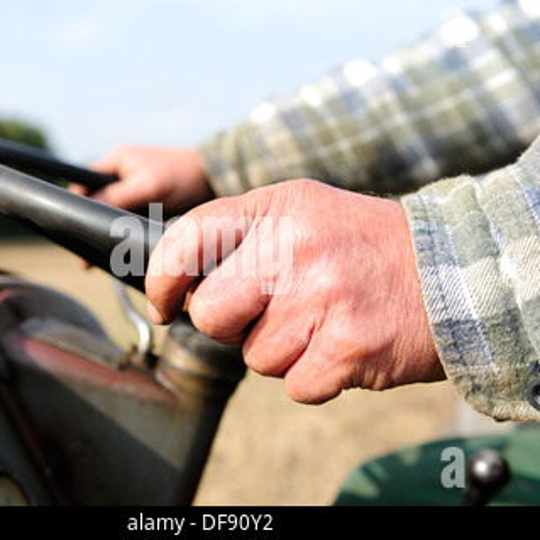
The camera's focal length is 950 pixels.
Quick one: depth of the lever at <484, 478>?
approx. 621 mm
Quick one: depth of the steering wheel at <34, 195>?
approx. 513 mm
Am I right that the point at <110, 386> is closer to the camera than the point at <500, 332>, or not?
no
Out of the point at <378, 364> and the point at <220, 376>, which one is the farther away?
the point at <220, 376>
